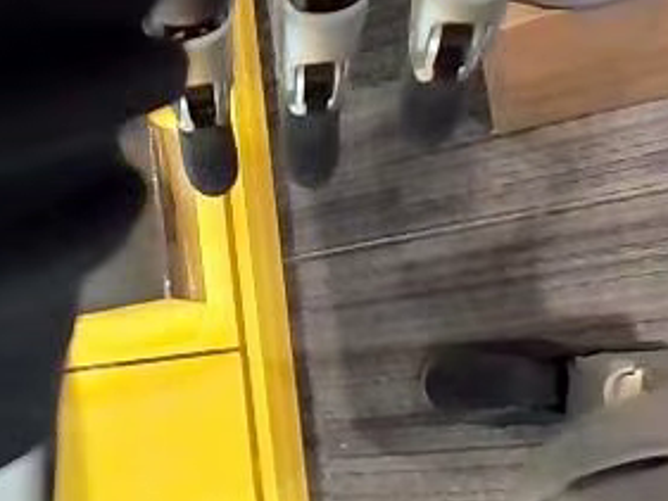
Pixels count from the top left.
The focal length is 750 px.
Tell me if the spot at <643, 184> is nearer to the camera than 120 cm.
yes

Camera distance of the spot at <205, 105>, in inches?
7.1 in

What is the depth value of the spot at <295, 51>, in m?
0.179 m

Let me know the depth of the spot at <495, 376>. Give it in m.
0.654 m

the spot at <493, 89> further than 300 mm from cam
yes

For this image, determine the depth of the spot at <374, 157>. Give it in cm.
71.0 cm

